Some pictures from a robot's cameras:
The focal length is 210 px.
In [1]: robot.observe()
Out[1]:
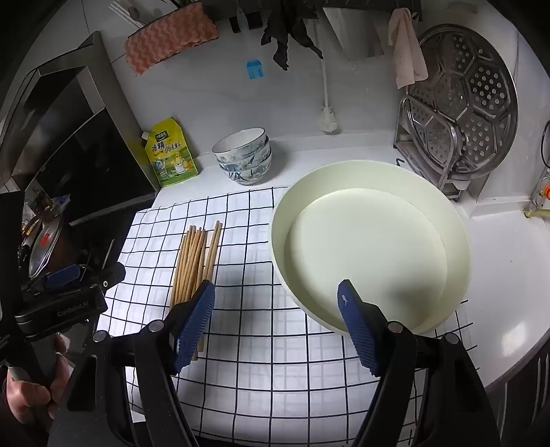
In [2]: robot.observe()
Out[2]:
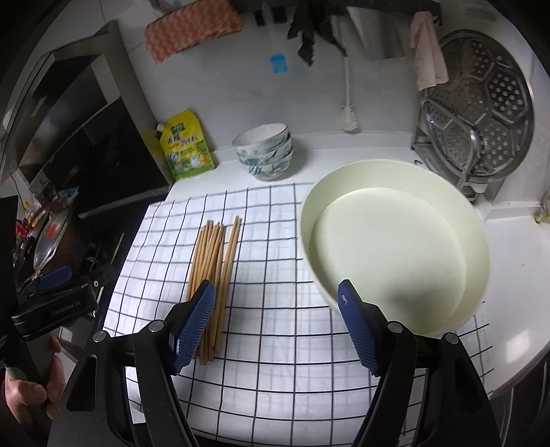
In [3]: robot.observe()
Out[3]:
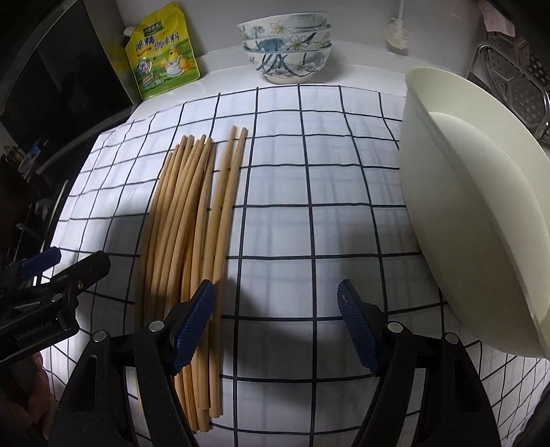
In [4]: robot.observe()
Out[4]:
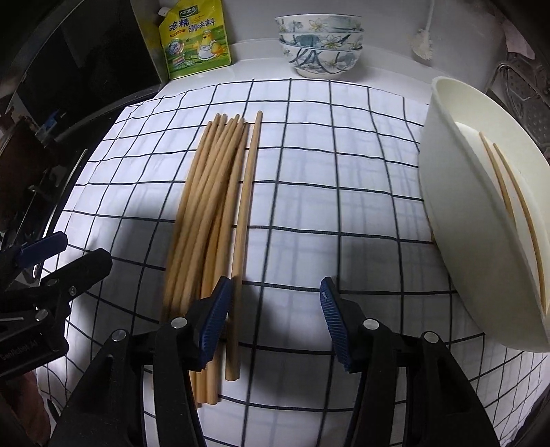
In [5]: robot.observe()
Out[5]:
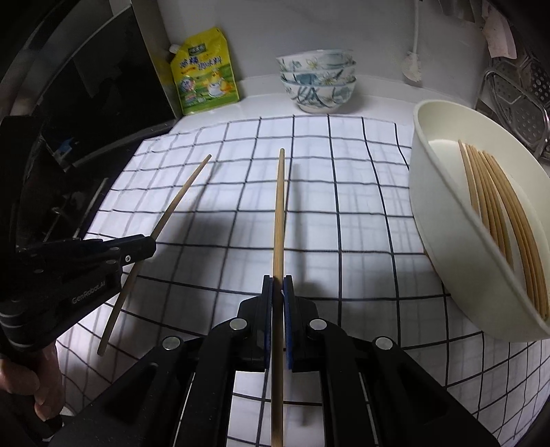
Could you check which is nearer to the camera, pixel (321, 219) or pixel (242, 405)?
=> pixel (242, 405)
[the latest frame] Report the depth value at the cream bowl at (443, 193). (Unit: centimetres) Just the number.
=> 9.7
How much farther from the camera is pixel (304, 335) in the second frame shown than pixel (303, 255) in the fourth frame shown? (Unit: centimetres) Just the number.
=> 11.6
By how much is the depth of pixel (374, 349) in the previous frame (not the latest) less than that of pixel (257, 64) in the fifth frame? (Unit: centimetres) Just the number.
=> 24.8
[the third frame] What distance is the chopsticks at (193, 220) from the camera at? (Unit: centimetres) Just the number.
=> 15.0
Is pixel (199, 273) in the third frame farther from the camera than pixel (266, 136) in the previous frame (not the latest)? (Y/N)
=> N
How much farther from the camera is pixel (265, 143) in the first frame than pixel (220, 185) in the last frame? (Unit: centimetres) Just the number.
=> 17.0
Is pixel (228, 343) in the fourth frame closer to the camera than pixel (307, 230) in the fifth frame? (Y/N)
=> Y
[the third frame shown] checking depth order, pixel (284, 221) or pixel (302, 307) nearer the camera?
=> pixel (302, 307)
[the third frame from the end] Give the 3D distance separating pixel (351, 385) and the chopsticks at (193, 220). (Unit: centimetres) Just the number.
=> 15.6
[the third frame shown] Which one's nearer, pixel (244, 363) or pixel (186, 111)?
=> pixel (244, 363)
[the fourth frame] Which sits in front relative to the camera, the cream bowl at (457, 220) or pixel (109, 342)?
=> pixel (109, 342)
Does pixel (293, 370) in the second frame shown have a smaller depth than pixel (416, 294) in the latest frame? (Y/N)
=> N
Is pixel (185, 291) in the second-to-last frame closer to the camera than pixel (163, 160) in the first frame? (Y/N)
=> Y
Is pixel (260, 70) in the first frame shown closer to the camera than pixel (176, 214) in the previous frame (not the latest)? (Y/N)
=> N
